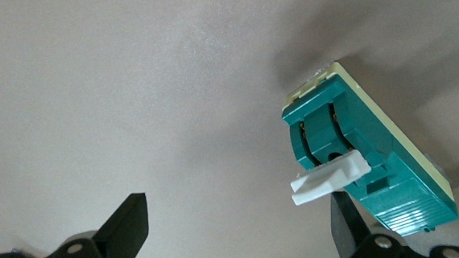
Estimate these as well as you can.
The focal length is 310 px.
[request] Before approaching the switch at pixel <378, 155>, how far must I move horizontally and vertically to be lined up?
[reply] right 7.2cm, up 2.3cm
